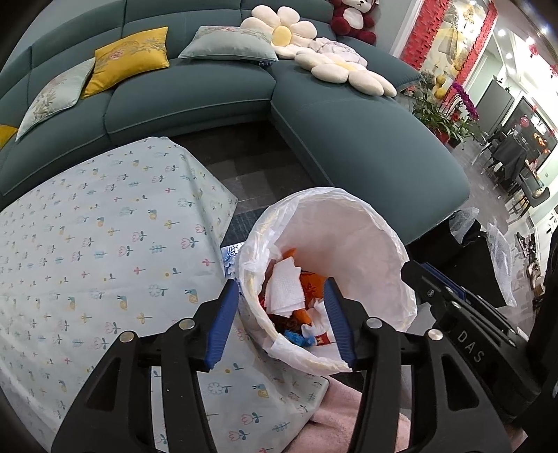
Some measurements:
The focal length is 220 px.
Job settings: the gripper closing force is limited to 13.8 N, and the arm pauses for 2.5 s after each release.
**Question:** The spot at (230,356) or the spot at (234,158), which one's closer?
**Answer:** The spot at (230,356) is the nearer one.

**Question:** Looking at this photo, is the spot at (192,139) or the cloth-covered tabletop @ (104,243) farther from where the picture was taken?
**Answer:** My answer is the spot at (192,139).

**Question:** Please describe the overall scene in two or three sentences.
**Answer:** The view shows a living area with a dark green sectional sofa holding several cushions and plush toys, beside a table covered with a pale floral cloth. A bin lined with a white plastic bag stands between the table and the sofa, containing crumpled white and orange items. Black gripper fingers with blue tips extend into the foreground, and a plant with red and purple flowers is visible in the background.

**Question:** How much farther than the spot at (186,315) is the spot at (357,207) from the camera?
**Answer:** Around 4.3 in deeper.

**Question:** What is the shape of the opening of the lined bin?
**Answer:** Round, roughly circular.

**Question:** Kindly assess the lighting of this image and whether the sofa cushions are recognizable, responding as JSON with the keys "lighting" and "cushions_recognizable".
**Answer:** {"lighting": "bright", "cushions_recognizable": true}

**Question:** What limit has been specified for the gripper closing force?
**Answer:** The gripper closing force is limited to 13.8 N.

